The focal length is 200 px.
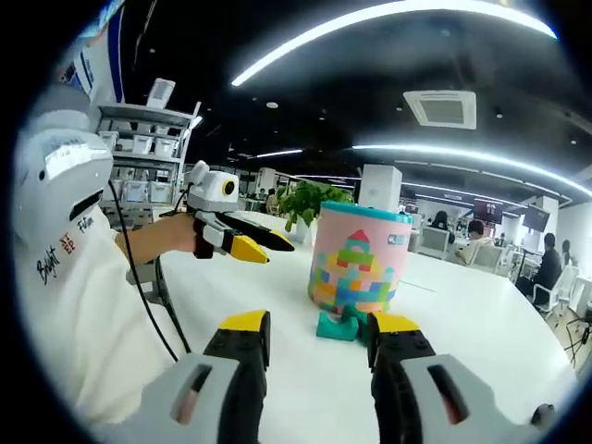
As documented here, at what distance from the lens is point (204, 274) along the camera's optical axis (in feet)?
1.31

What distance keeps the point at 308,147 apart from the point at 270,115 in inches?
68.71

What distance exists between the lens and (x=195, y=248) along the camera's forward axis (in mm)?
280

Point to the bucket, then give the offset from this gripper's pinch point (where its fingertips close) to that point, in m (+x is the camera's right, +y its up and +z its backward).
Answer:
(359, 259), offset (0.073, -0.004, -0.196)

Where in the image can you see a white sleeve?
(74, 277)

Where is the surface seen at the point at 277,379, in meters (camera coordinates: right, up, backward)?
(-0.038, -0.175, -0.166)

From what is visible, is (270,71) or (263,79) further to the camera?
(263,79)

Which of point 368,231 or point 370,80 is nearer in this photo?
point 368,231

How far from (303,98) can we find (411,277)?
3175mm

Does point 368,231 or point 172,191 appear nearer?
point 368,231

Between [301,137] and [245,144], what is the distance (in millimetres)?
1864

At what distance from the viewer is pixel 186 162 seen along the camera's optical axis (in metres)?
4.43

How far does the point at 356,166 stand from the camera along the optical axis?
5.62m

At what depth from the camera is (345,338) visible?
25.9 cm

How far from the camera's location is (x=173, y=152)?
1.88m

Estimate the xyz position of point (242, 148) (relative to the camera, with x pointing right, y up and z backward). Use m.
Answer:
(-2.064, 2.338, -5.330)

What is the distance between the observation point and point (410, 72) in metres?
1.51

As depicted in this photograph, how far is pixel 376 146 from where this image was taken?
398.8 centimetres

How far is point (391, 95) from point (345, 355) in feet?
9.72
